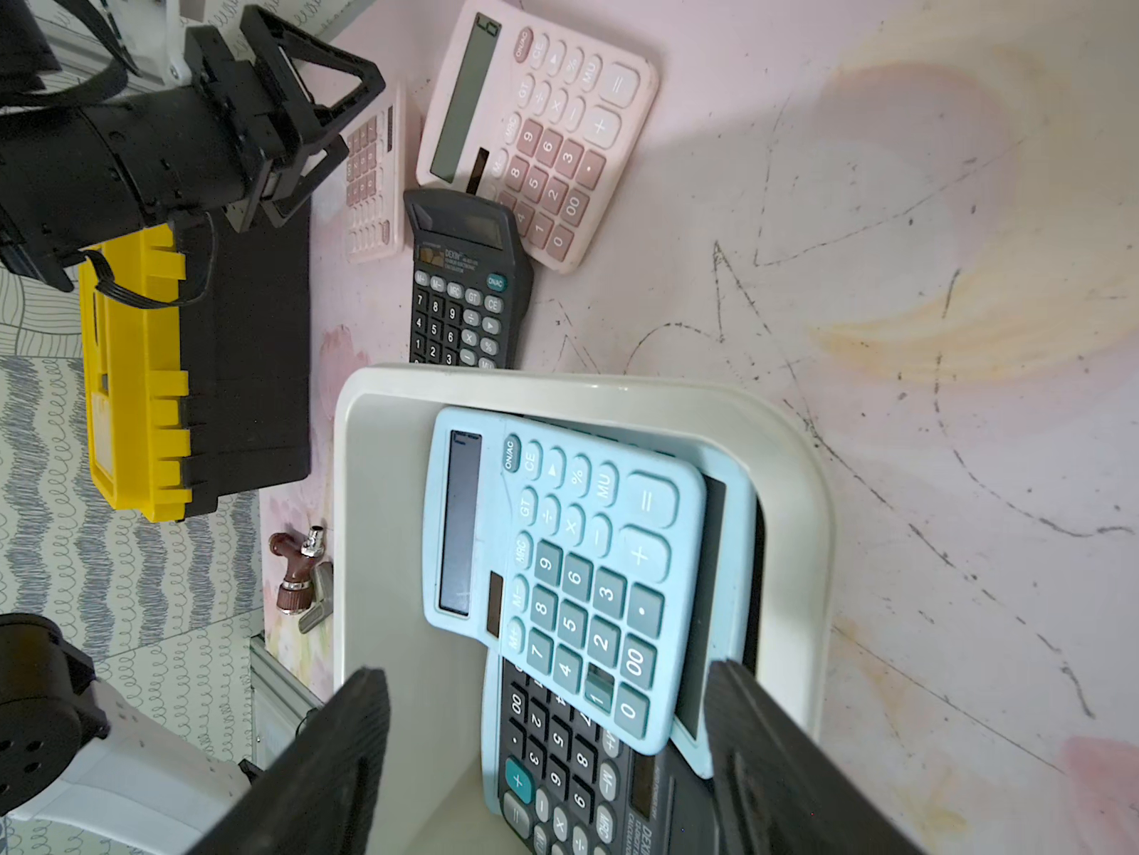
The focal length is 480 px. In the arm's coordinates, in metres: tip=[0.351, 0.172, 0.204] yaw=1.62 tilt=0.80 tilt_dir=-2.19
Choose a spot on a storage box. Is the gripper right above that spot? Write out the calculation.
Storage box: at (806, 475)
Spot straight below the gripper: (721, 568)
Gap right in the picture ~ 0.038 m
Gap up in the picture ~ 0.039 m
Picture right, in the arm's axes = (cos(yaw), sin(yaw)) = (cos(1.62), sin(1.62)) = (-0.049, 0.999)
Picture up, in the arm's axes = (-sin(yaw), cos(yaw)) = (-0.999, -0.049)
Move = gap right * picture right + gap up * picture up = 0.038 * (-0.049, 0.999) + 0.039 * (-0.999, -0.049) = (-0.041, 0.036) m
Target = tip + move = (0.351, 0.172) + (-0.041, 0.036) = (0.310, 0.208) m
Length of the move = sqrt((-0.041)**2 + 0.036**2) = 0.055 m
Lined up (within 0.02 m)? 0.055 >= 0.02, so no
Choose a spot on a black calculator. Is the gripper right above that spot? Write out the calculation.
Black calculator: at (457, 297)
Spot straight below the gripper: (721, 568)
Gap right in the picture ~ -0.215 m
Gap up in the picture ~ 0.134 m
Picture right, in the arm's axes = (cos(yaw), sin(yaw)) = (cos(1.62), sin(1.62)) = (-0.049, 0.999)
Picture up, in the arm's axes = (-sin(yaw), cos(yaw)) = (-0.999, -0.049)
Move = gap right * picture right + gap up * picture up = -0.215 * (-0.049, 0.999) + 0.134 * (-0.999, -0.049) = (-0.123, -0.221) m
Target = tip + move = (0.351, 0.172) + (-0.123, -0.221) = (0.228, -0.049) m
Length of the move = sqrt((-0.123)**2 + (-0.221)**2) = 0.253 m
Lined up (within 0.02 m)? 0.253 >= 0.02, so no
